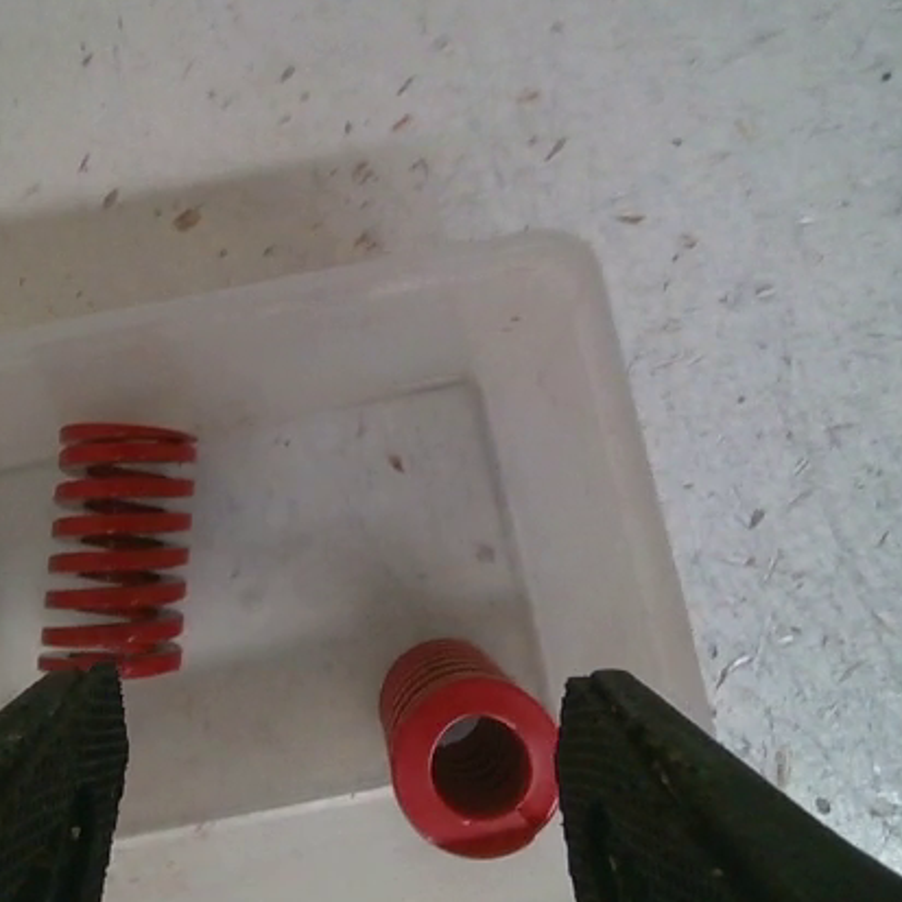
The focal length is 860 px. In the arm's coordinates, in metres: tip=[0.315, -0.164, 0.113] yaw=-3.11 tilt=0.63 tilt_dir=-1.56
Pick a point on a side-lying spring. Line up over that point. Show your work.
Side-lying spring: at (121, 551)
Going straight down, the gripper lands at: (352, 644)
Error right in the picture ≈ -0.046 m
Error up in the picture ≈ 0.020 m
Picture right, in the arm's axes = (cos(yaw), sin(yaw)) = (cos(-3.11), sin(-3.11)) = (-1.000, -0.032)
Picture up, in the arm's axes = (-sin(yaw), cos(yaw)) = (0.032, -1.000)
Move = error right · picture right + error up · picture up = -0.046 · (-1.000, -0.032) + 0.020 · (0.032, -1.000) = (0.047, -0.019) m
Target = tip + move = (0.315, -0.164) + (0.047, -0.019) = (0.362, -0.183) m
Distance to move = √(0.047² + (-0.019)²) = 0.051 m
Lined up already (within 0.02 m)? 0.051 ≥ 0.02, so no
